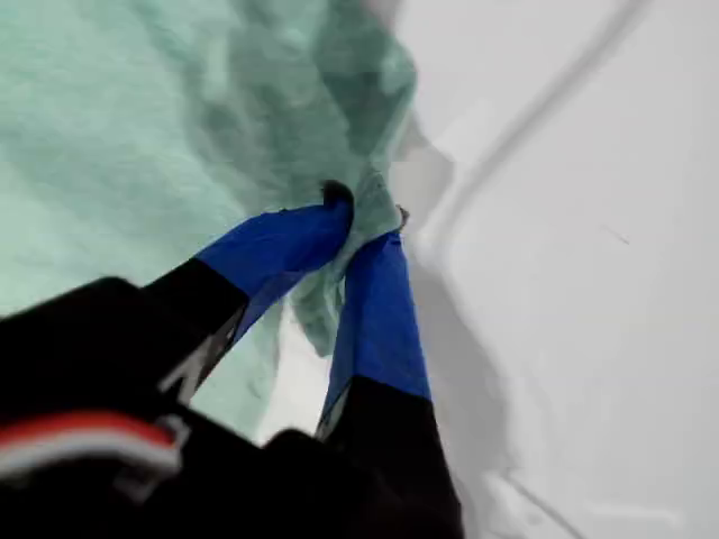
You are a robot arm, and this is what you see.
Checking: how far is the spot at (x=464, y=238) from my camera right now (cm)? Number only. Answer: 17.6
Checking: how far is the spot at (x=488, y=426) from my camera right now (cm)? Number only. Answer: 20.7
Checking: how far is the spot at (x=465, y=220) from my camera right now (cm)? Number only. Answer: 17.3
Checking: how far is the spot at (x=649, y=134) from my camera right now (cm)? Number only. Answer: 14.3
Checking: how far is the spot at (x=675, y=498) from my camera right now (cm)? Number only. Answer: 19.3
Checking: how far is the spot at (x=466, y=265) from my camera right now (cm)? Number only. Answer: 18.0
